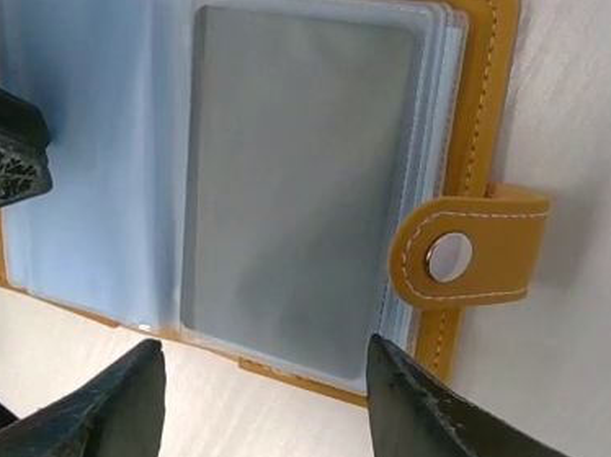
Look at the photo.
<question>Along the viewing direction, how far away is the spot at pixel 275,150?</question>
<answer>roughly 15.8 centimeters</answer>
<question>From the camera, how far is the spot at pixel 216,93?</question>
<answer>roughly 16.2 centimeters</answer>
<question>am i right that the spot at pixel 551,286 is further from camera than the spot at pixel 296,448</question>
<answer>no</answer>
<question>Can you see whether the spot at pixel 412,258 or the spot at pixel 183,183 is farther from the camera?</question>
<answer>the spot at pixel 183,183</answer>
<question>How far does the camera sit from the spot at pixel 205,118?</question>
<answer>roughly 16.4 centimeters</answer>
